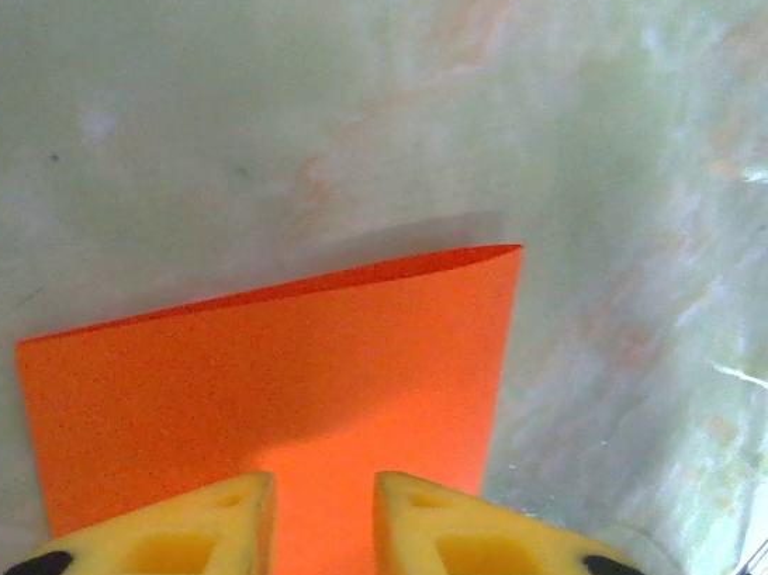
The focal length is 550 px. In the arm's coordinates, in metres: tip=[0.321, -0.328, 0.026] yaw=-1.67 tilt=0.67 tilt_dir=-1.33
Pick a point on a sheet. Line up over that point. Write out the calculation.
Sheet: at (290, 377)
Going straight down, the gripper lands at: (292, 438)
Gap right in the picture ≈ 0.000 m
Gap up in the picture ≈ 0.012 m
Picture right, in the arm's axes = (cos(yaw), sin(yaw)) = (cos(-1.67), sin(-1.67)) = (-0.099, -0.995)
Picture up, in the arm's axes = (-sin(yaw), cos(yaw)) = (0.995, -0.099)
Move = gap right × picture right + gap up × picture up = 0.000 × (-0.099, -0.995) + 0.012 × (0.995, -0.099) = (0.012, -0.001) m
Target = tip + move = (0.321, -0.328) + (0.012, -0.001) = (0.333, -0.329) m
Distance to move = √(0.012² + (-0.001)²) = 0.012 m
Lined up already (within 0.02 m)? 0.012 < 0.02, so yes
